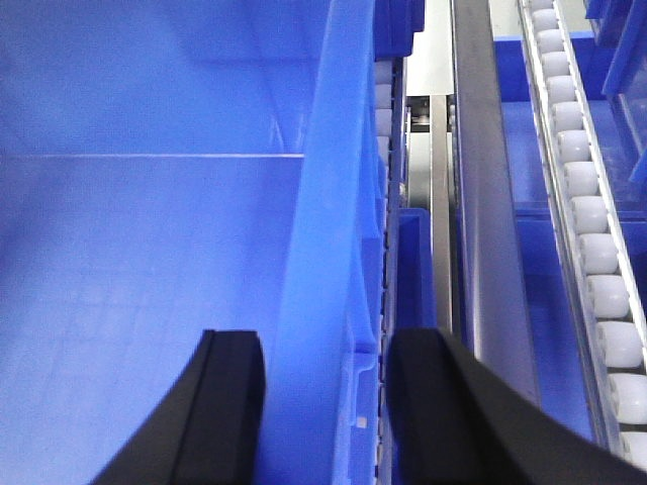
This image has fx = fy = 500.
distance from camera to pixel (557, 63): 0.515 meters
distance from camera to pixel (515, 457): 0.065 meters
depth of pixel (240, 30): 0.254 meters
